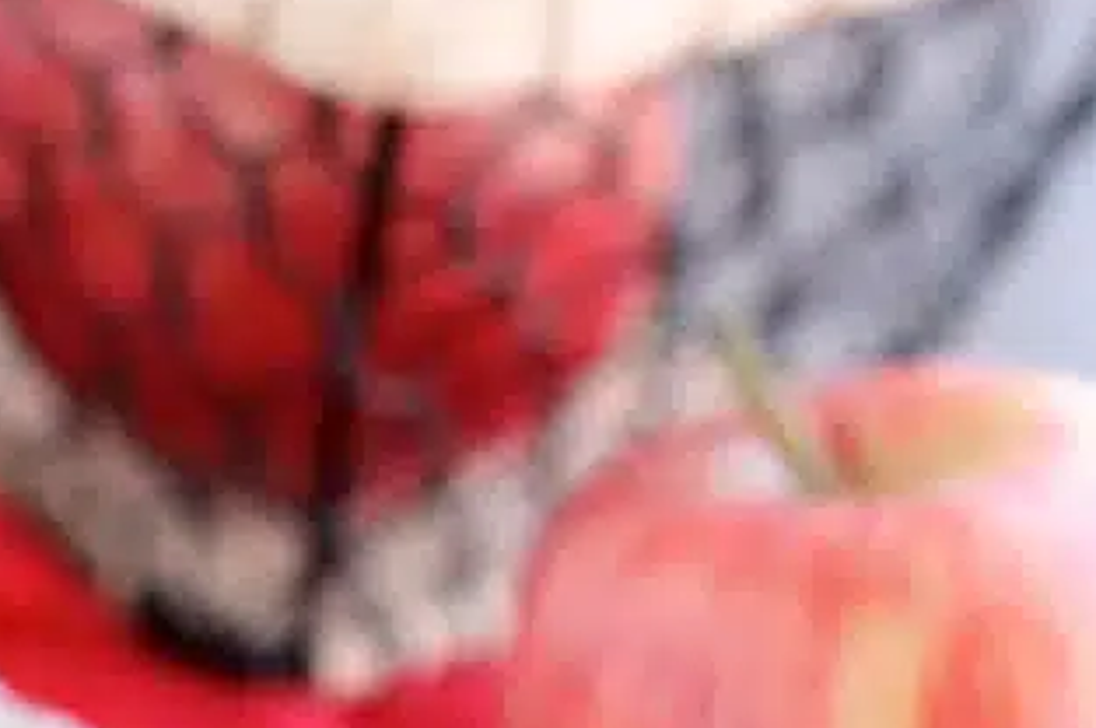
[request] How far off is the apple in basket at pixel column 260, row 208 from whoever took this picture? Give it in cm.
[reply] 55.7 centimeters.
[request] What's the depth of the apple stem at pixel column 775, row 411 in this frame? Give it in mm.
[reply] 519 millimeters, roughly.
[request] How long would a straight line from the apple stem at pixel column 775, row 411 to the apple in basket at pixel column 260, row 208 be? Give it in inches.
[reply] Approximately 2.5 inches.
